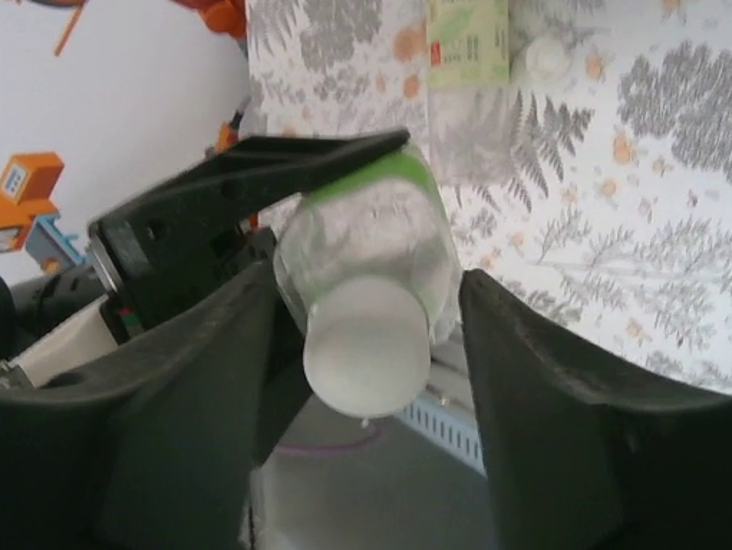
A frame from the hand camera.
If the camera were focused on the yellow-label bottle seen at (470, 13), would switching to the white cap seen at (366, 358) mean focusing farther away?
No
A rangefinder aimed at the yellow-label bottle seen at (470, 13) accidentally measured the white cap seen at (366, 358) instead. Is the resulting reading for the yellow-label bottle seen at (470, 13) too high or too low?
Too low
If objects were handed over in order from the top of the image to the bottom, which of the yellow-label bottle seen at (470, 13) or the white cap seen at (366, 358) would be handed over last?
The white cap
